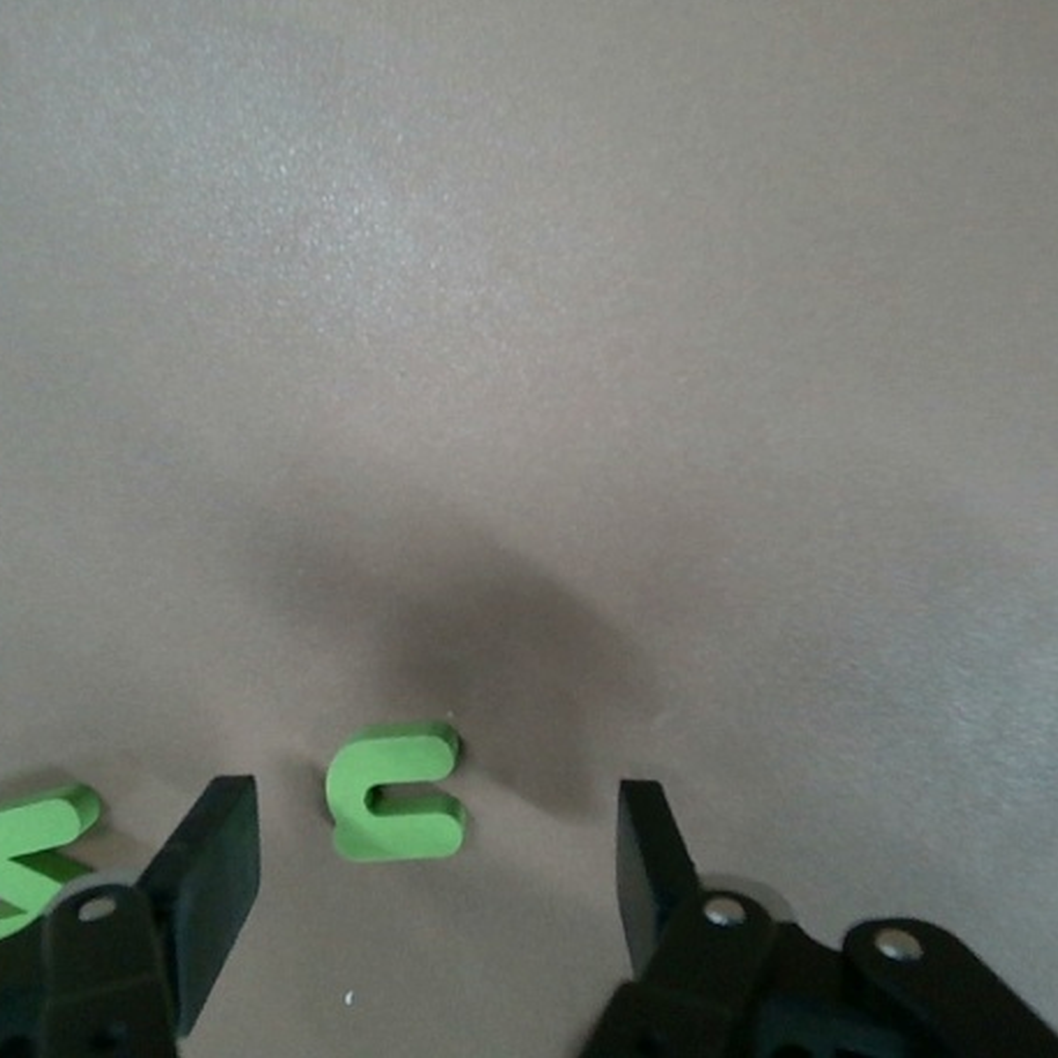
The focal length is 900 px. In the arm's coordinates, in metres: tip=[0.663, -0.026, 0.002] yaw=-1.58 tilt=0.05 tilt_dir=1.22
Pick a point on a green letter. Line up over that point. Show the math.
Green letter: pixel (353, 795)
Spot straight below the gripper: (434, 851)
Gap right in the image ≈ -0.015 m
Gap up in the image ≈ 0.011 m
Image right, in the arm's axes = (cos(yaw), sin(yaw)) = (cos(-1.58), sin(-1.58)) = (-0.009, -1.000)
Image up, in the arm's axes = (-sin(yaw), cos(yaw)) = (1.000, -0.009)
Move = gap right × image right + gap up × image up = -0.015 × (-0.009, -1.000) + 0.011 × (1.000, -0.009) = (0.011, 0.015) m
Goal = tip + move = (0.663, -0.026) + (0.011, 0.015) = (0.674, -0.011) m
Length of the move = √(0.011² + 0.015²) = 0.019 m
Lined up already (within 0.02 m)? 0.019 < 0.02, so yes
